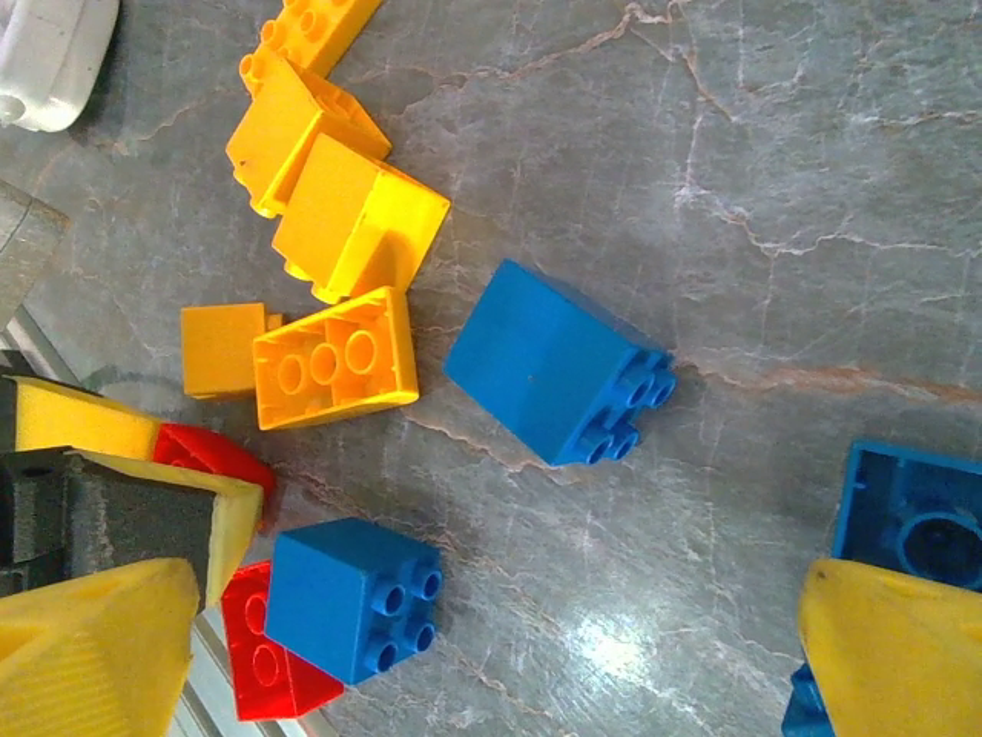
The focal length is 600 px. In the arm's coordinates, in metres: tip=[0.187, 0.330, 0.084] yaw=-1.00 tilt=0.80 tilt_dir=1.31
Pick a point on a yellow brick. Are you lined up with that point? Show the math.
Yellow brick: at (298, 106)
Where the gripper would land, going straight down: (652, 528)
Offset right in the image ≈ -0.095 m
Offset up in the image ≈ 0.123 m
Image right, in the arm's axes = (cos(yaw), sin(yaw)) = (cos(-1.00), sin(-1.00)) = (0.540, -0.841)
Image up, in the arm's axes = (-sin(yaw), cos(yaw)) = (0.841, 0.540)
Move = offset right × image right + offset up × image up = -0.095 × (0.540, -0.841) + 0.123 × (0.841, 0.540) = (0.052, 0.146) m
Target = tip + move = (0.187, 0.330) + (0.052, 0.146) = (0.239, 0.476) m
Length of the move = √(0.052² + 0.146²) = 0.155 m
Lined up (within 0.02 m)? 0.155 ≥ 0.02, so no
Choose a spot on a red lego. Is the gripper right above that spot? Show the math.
Red lego: at (278, 687)
Where the gripper would land, going straight down: (652, 528)
Offset right in the image ≈ -0.116 m
Offset up in the image ≈ -0.057 m
Image right, in the arm's axes = (cos(yaw), sin(yaw)) = (cos(-1.00), sin(-1.00)) = (0.540, -0.841)
Image up, in the arm's axes = (-sin(yaw), cos(yaw)) = (0.841, 0.540)
Move = offset right × image right + offset up × image up = -0.116 × (0.540, -0.841) + (-0.057) × (0.841, 0.540) = (-0.111, 0.067) m
Target = tip + move = (0.187, 0.330) + (-0.111, 0.067) = (0.076, 0.397) m
Length of the move = √((-0.111)² + 0.067²) = 0.130 m
Lined up (within 0.02 m)? 0.130 ≥ 0.02, so no
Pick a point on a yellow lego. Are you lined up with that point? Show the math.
Yellow lego: at (339, 364)
Where the gripper would land, going straight down: (652, 528)
Offset right in the image ≈ -0.087 m
Offset up in the image ≈ 0.044 m
Image right, in the arm's axes = (cos(yaw), sin(yaw)) = (cos(-1.00), sin(-1.00)) = (0.540, -0.841)
Image up, in the arm's axes = (-sin(yaw), cos(yaw)) = (0.841, 0.540)
Move = offset right × image right + offset up × image up = -0.087 × (0.540, -0.841) + 0.044 × (0.841, 0.540) = (-0.010, 0.097) m
Target = tip + move = (0.187, 0.330) + (-0.010, 0.097) = (0.177, 0.427) m
Length of the move = √((-0.010)² + 0.097²) = 0.098 m
Lined up (within 0.02 m)? 0.098 ≥ 0.02, so no
